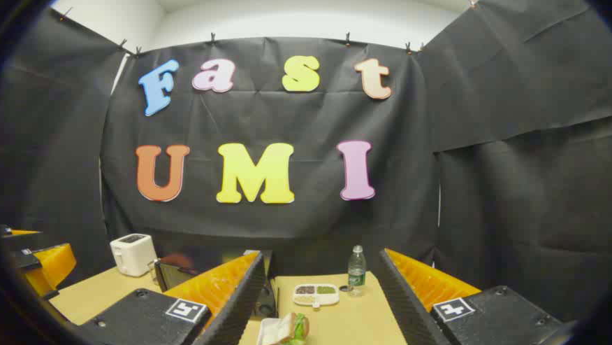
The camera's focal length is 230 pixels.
### depth of the food located at (291, 329)
[1] 227 millimeters [2] 371 millimeters
[2] 371 millimeters

### Okay, the surface at (430, 85) versus the surface at (502, 87): which one's closer to the camera?
[1] the surface at (430, 85) [2] the surface at (502, 87)
[2] the surface at (502, 87)

### Depth of the surface at (292, 31) minus depth of the surface at (284, 213)?
[1] 179 millimeters [2] 83 millimeters [3] 383 millimeters
[1] 179 millimeters

### Please report the distance between the lens and the surface at (317, 243).
[1] 1525 millimeters [2] 420 millimeters [3] 646 millimeters [4] 992 millimeters
[4] 992 millimeters

### What's the camera's distance to the surface at (412, 52)?
[1] 417 millimeters [2] 693 millimeters [3] 1913 millimeters [4] 1151 millimeters
[4] 1151 millimeters

### please estimate depth for the surface at (165, 218)
[1] 1870 millimeters [2] 886 millimeters
[2] 886 millimeters

